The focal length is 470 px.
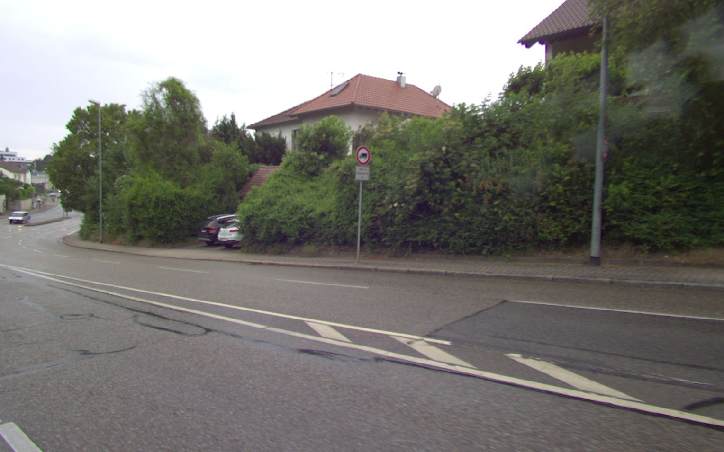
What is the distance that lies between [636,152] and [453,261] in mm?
5383

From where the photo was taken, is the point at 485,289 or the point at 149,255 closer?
the point at 485,289

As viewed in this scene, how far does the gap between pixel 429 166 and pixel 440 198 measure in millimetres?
964

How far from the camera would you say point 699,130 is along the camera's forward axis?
11.5m

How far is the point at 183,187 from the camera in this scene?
29775 millimetres

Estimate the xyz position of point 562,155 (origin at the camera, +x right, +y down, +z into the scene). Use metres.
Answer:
(4.99, -1.74, 12.33)

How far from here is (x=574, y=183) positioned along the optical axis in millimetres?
12471

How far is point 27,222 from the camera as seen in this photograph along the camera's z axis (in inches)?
2604

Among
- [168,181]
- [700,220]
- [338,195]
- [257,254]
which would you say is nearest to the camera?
[700,220]

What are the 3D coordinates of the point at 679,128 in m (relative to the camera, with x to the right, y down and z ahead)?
(7.34, -2.21, 11.64)

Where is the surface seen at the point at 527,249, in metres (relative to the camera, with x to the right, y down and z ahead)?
(4.52, 0.61, 13.52)

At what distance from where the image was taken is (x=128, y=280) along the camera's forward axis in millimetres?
12838

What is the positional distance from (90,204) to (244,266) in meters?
28.3

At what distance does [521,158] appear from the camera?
1416 centimetres

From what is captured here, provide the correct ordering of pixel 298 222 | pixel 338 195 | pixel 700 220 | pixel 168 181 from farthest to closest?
pixel 168 181, pixel 298 222, pixel 338 195, pixel 700 220

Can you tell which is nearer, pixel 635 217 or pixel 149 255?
pixel 635 217

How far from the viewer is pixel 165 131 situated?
29.3 meters

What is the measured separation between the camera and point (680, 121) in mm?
11835

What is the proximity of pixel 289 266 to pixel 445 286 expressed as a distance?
6.76 meters

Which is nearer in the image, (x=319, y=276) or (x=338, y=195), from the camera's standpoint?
(x=319, y=276)

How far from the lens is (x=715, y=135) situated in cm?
1150

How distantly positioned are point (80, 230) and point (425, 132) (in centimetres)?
3846

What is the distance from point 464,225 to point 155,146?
23019 millimetres
